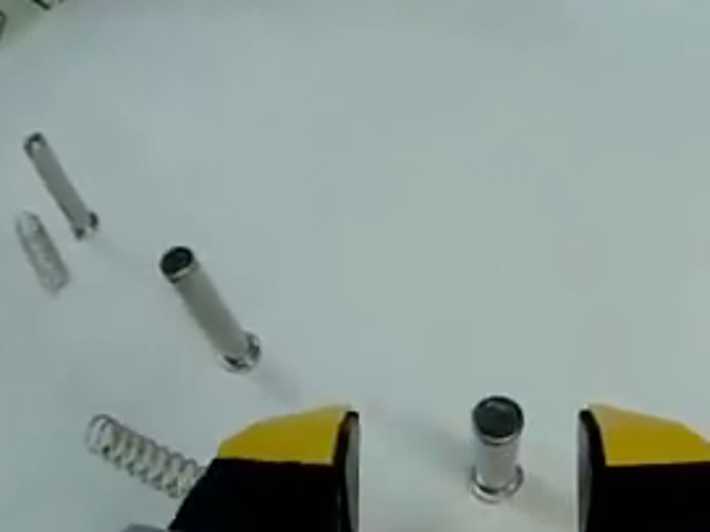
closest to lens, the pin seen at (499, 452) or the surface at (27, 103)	The pin seen at (499, 452)
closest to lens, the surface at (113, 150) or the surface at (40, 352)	The surface at (40, 352)
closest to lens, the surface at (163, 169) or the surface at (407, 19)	The surface at (163, 169)
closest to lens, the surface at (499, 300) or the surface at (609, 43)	The surface at (499, 300)
